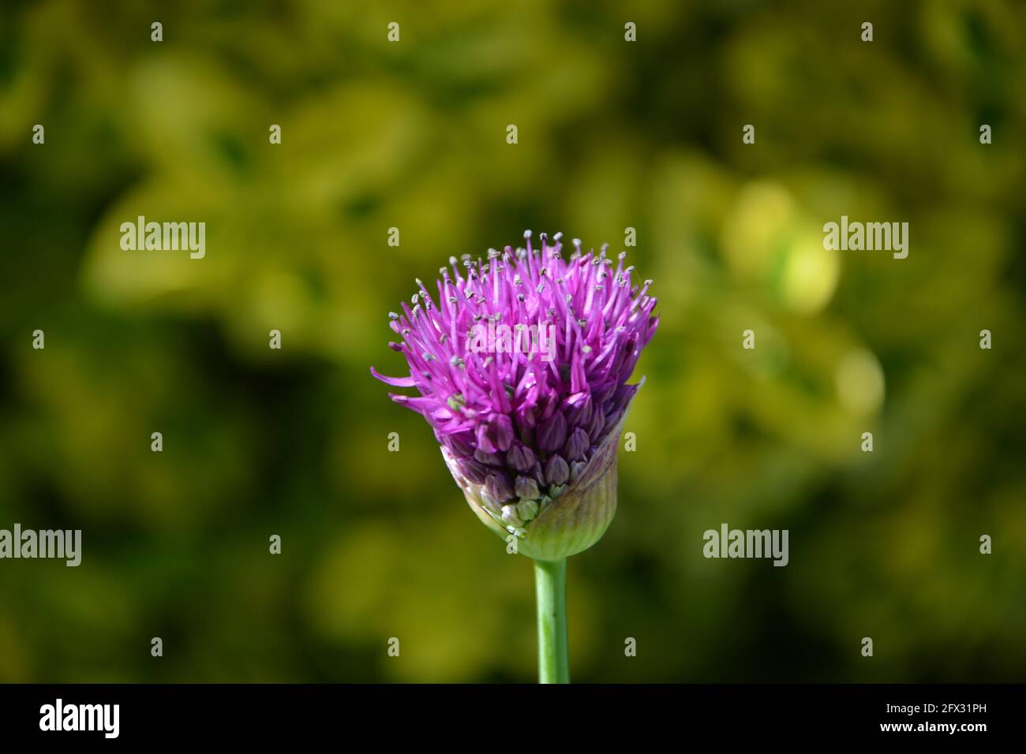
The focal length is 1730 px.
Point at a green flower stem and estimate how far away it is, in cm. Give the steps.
Location: (552, 621)
Endpoints: (550, 560), (554, 682)
Size in pixels = √((554 − 550)² + (682 − 560)²) = 122 px
Real size ≈ 2.1 cm
Distance from the camera = focal length × real size ÷ size in pixels = 1730 × 2.1 ÷ 122 = 29.8 cm
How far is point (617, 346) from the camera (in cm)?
30.4
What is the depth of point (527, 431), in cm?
30.1
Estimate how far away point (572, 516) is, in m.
0.300
